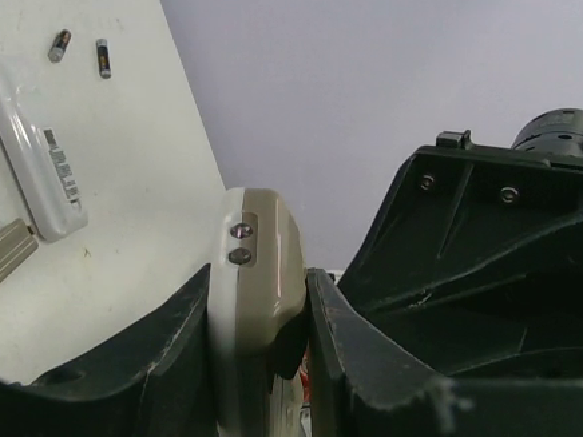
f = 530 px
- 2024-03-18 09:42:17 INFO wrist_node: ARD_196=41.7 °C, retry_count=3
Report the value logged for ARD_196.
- 41.7 °C
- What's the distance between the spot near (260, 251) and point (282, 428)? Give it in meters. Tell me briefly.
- Roughly 0.052 m.
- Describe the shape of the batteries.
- Small cylinders
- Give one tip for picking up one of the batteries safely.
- Grip it gently around the middle so it doesn't roll away and its two ends aren't bridged by metal.
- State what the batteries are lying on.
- A white tabletop
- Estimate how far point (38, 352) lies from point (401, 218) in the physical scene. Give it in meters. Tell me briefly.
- Approximately 0.261 m.
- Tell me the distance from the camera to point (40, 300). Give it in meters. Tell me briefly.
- I'd say 0.347 m.
